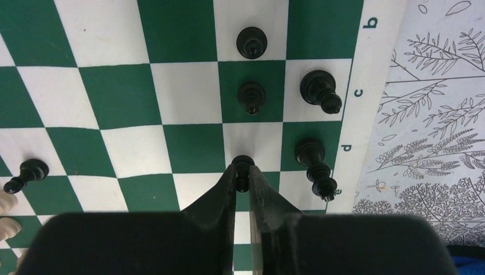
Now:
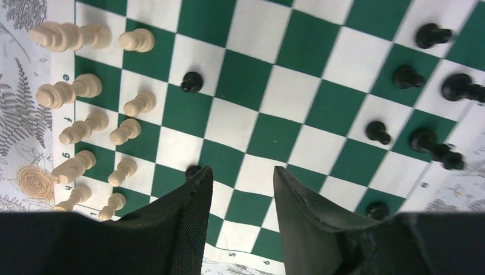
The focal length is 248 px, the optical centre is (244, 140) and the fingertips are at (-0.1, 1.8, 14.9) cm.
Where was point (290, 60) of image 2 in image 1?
[115, 118]
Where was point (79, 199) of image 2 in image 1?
out of view
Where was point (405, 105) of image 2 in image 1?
[273, 121]
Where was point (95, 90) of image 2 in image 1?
out of view
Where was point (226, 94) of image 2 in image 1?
[77, 169]
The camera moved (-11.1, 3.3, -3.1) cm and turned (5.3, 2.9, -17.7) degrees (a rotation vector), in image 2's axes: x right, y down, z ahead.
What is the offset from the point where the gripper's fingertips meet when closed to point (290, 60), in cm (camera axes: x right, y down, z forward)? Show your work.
Match in image 1: (115, 118)
Lens distortion: small
Without the rotation = (115, 118) rotated by (-5.3, -2.9, 17.7) degrees = (110, 100)
Shift in x = 110 - 290 = -180 px
Pixels from centre = 110 - 244 = -134 px
Depth = (focal length · move right - pixels from centre · move ahead) / shift = (248 · (-11.1) - (-134) · (-3.1)) / (-180) = (-2752.8 - 415.4) / (-180) = -3168.2 / (-180) = 17.6 cm
Right of the camera = (x - centre x) · depth / focal length = (290 - 244) · 17.6 / 248 = 3.3 cm
Down from the camera = (y - centre y) · depth / focal length = (60 - 140) · 17.6 / 248 = -5.7 cm
From the fingertips = (right, down, depth) - fingertips = (3.3, -5.7, 17.6) - (-0.1, 1.8, 14.9) = (3.4, -7.5, 2.7) cm
Between the fingers? no
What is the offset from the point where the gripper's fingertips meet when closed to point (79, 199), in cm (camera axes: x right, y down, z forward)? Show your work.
Match in image 1: out of view, so can't triangulate
Depth ≈ 22.9 cm
Right of the camera ≈ -15.4 cm
Down from the camera ≈ 5.5 cm
From the fingertips = (right, down, depth) - fingertips = (-15.4, 5.5, 22.9) - (-0.1, 1.8, 14.9) = (-15.3, 3.7, 8.0) cm
Between the fingers? no
